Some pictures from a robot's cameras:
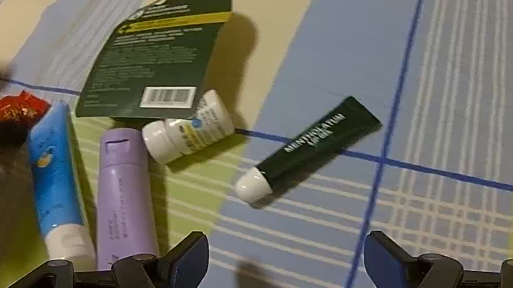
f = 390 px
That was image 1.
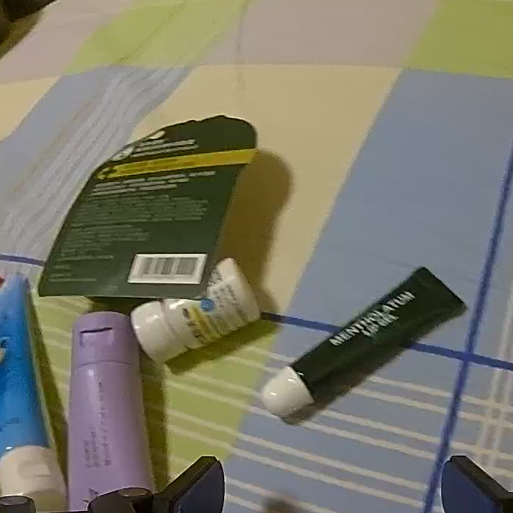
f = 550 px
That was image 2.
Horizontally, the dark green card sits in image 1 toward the left.
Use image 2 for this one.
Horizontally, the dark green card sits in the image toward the left.
